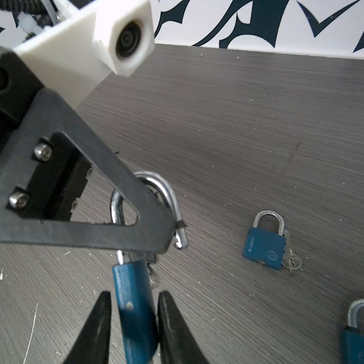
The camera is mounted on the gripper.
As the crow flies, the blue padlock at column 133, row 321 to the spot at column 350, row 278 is 10.1 in.
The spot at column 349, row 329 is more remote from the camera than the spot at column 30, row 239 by 5.9 in.
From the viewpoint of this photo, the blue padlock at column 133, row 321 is 2.9 in away.
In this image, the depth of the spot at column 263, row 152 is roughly 13.3 in.
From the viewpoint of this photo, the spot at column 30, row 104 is 2.9 in away.
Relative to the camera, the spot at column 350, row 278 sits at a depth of 9.8 in.
